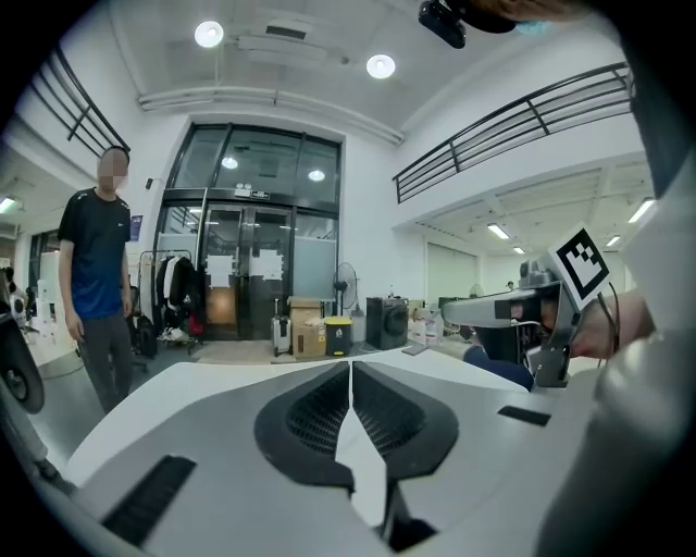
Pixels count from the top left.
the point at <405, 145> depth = 10.8 feet.
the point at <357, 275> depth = 10.3 feet.
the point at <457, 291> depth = 14.8 feet.
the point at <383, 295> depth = 11.0 feet.
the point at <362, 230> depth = 10.6 feet.
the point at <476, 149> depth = 5.8 feet.
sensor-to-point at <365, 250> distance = 10.6 feet.
